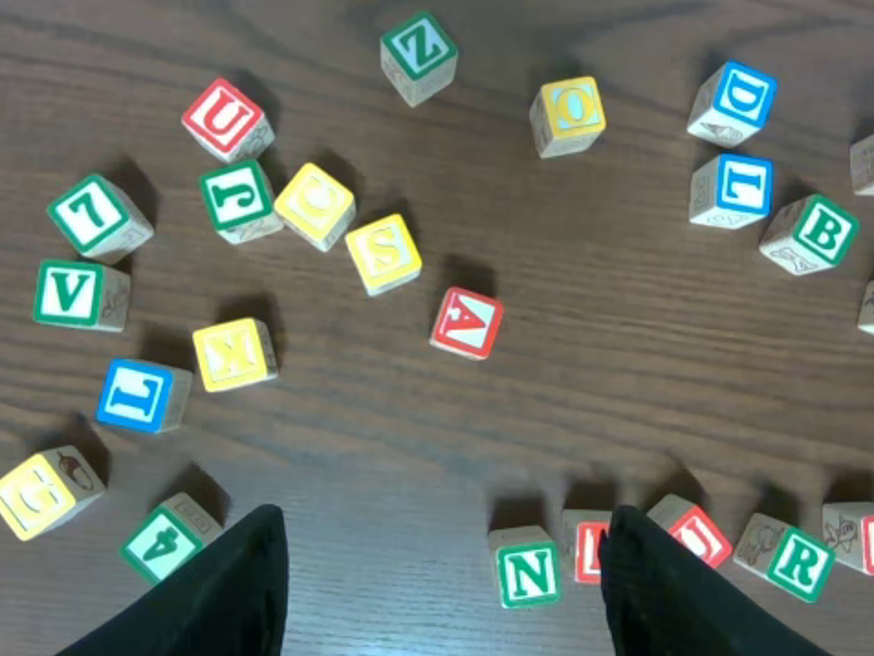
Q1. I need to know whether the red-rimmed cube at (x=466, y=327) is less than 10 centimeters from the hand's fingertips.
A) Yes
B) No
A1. B

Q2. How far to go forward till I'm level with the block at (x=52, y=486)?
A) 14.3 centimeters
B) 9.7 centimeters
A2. A

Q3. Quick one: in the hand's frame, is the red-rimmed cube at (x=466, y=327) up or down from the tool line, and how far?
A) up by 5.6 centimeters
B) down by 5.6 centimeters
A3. B

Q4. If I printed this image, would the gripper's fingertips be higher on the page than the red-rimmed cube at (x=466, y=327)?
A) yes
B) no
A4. B

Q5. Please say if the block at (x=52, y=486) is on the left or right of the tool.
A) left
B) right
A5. A

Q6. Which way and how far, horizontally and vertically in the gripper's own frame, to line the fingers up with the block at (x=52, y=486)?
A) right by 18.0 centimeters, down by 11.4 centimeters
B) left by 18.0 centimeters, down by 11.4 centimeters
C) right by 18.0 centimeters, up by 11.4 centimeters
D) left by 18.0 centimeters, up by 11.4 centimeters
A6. B

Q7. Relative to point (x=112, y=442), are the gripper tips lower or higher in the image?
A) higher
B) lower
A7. B

